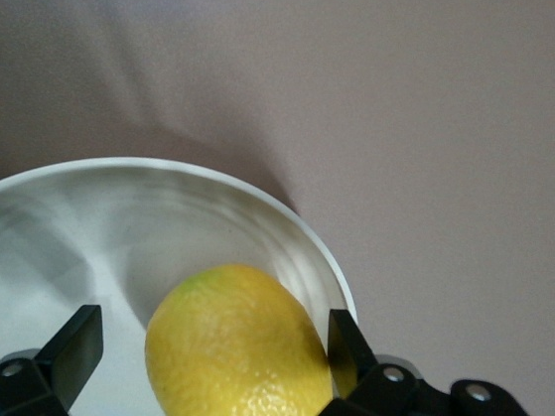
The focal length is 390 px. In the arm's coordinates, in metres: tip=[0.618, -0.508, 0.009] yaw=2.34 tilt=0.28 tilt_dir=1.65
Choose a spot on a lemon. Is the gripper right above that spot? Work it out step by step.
Lemon: pixel (237, 346)
Going straight down, the gripper lands at: (212, 313)
Gap right in the picture ≈ 0.000 m
Gap up in the picture ≈ 0.021 m (as if seen from straight overhead; perspective puts the point's pixel below the landing spot)
Picture right, in the arm's axes = (cos(yaw), sin(yaw)) = (cos(2.34), sin(2.34)) = (-0.696, 0.718)
Picture up, in the arm's axes = (-sin(yaw), cos(yaw)) = (-0.718, -0.696)
Move = gap right × picture right + gap up × picture up = 0.000 × (-0.696, 0.718) + 0.021 × (-0.718, -0.696) = (-0.015, -0.015) m
Target = tip + move = (0.618, -0.508) + (-0.015, -0.015) = (0.603, -0.523) m
Length of the move = √((-0.015)² + (-0.015)²) = 0.021 m
Lined up (within 0.02 m)? 0.021 ≥ 0.02, so no
